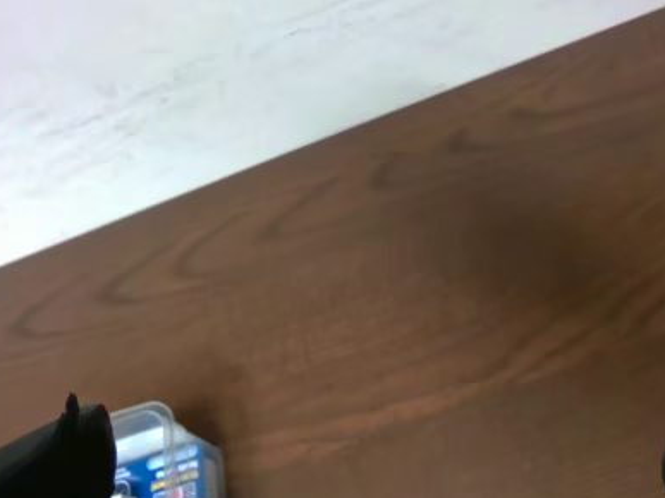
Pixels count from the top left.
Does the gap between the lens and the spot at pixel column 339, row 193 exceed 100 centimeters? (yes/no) No.
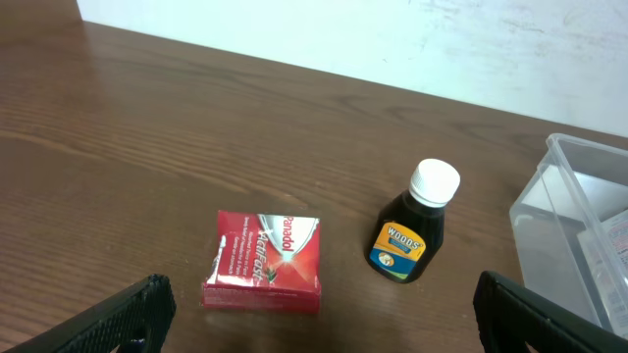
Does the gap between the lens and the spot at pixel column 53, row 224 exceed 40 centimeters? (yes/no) No.
